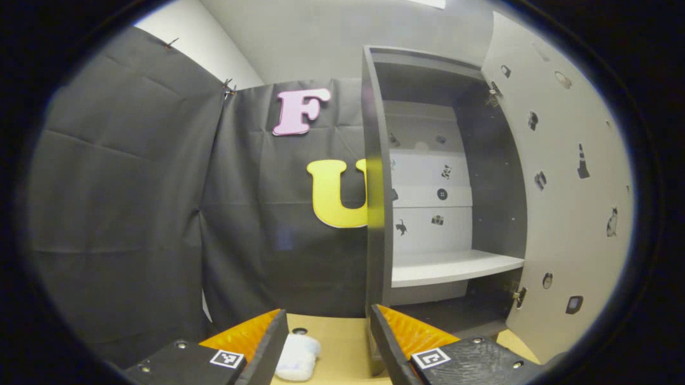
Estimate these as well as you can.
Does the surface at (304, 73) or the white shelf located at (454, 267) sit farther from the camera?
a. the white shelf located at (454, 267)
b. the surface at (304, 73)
b

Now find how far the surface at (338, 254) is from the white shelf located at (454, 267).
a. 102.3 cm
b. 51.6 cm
b

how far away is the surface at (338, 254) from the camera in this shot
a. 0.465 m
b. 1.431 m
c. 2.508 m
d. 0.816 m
d

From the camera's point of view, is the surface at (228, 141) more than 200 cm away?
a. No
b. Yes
a

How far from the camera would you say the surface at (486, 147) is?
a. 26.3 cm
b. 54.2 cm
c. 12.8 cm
b

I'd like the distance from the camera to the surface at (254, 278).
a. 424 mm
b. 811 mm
b

